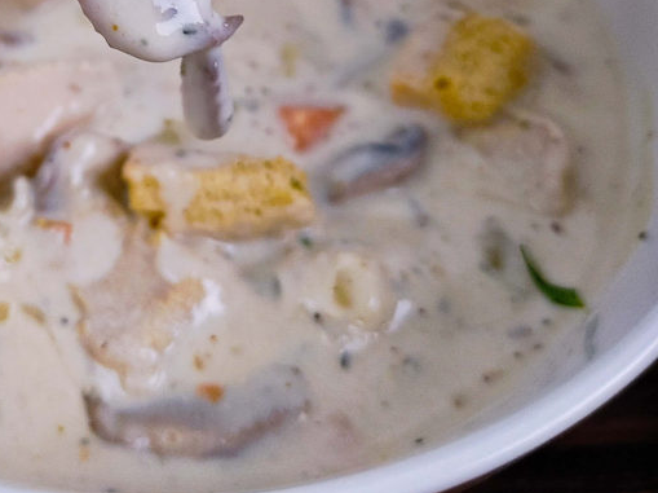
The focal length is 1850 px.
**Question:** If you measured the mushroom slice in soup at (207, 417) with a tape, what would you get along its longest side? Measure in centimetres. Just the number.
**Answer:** 2.9

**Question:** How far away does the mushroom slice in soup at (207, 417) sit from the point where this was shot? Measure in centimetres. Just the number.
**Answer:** 25.0

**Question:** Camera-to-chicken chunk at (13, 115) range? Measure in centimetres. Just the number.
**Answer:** 28.3

